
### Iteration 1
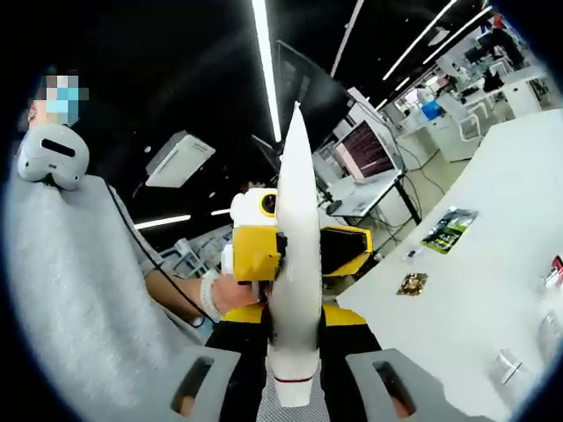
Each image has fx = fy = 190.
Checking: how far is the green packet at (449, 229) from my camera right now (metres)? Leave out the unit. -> 0.34
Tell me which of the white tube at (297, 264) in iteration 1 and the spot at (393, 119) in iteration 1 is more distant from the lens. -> spot at (393, 119) in iteration 1

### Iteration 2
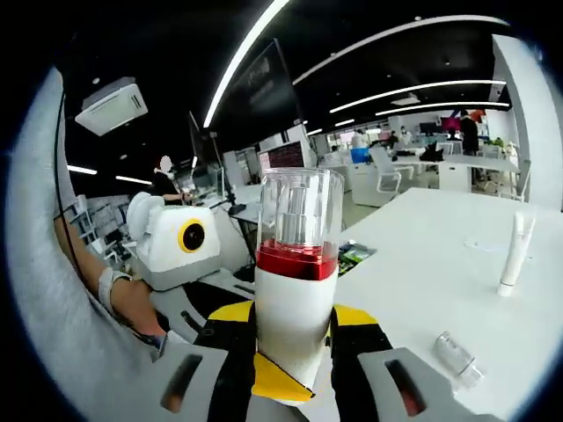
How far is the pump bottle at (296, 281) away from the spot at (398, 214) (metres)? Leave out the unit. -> 0.77
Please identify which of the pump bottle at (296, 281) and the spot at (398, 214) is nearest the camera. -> pump bottle at (296, 281)
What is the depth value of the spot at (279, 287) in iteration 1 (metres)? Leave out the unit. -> 0.09

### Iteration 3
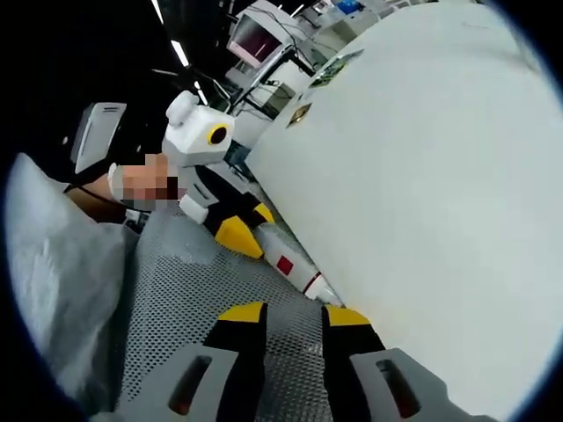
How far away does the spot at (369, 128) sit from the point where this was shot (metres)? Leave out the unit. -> 0.18
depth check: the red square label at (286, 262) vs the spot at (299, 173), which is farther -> spot at (299, 173)
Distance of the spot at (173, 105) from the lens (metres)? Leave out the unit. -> 0.13

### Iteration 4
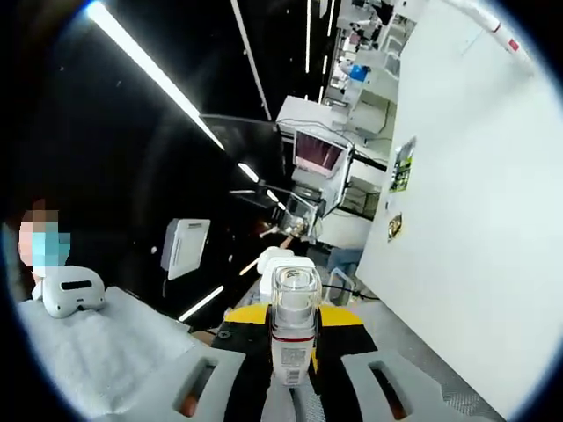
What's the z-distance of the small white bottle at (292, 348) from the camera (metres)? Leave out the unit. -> 0.10
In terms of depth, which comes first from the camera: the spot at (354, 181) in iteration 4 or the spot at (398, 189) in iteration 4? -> spot at (398, 189) in iteration 4

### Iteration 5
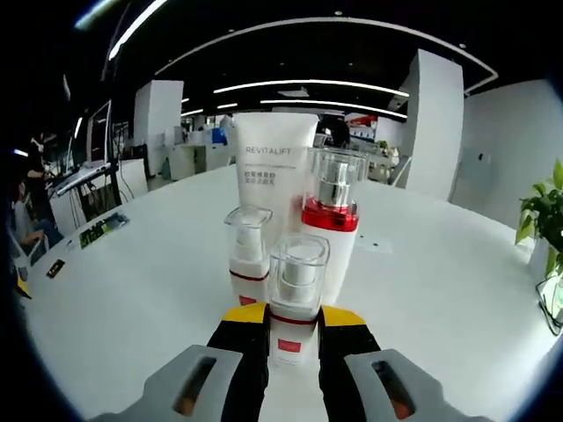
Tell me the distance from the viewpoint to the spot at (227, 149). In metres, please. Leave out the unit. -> 2.29
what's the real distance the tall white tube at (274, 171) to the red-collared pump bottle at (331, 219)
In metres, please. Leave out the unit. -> 0.05
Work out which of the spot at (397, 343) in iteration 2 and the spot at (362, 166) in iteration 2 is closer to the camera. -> spot at (397, 343) in iteration 2
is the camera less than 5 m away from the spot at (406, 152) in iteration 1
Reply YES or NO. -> YES
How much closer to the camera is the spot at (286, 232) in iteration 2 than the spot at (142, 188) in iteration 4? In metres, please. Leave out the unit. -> 1.64
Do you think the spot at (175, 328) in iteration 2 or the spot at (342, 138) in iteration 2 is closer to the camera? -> spot at (175, 328) in iteration 2
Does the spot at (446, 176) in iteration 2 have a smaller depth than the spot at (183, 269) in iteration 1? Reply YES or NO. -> YES
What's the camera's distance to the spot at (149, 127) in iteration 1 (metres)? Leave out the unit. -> 1.56
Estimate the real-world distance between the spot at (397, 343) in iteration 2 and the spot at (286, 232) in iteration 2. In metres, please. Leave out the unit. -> 0.31
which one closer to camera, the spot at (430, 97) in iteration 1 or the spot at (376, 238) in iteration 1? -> spot at (376, 238) in iteration 1
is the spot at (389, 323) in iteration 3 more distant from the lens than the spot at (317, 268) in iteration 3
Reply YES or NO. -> NO
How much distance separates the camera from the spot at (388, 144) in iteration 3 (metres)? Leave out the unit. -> 0.15
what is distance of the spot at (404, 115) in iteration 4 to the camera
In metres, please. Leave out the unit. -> 0.48
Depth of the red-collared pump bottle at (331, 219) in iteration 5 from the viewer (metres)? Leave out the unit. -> 0.11
